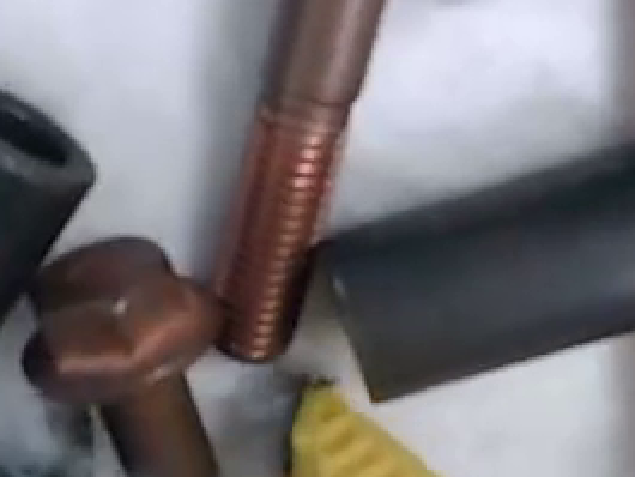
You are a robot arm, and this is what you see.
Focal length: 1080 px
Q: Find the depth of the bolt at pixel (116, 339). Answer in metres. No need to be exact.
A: 0.10m
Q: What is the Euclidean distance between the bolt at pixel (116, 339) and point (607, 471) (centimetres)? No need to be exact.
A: 6cm
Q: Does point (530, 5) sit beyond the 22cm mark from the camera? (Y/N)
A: N
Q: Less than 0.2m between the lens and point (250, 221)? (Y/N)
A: Y
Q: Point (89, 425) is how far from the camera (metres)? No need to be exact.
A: 0.12m
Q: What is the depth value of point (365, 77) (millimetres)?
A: 103mm
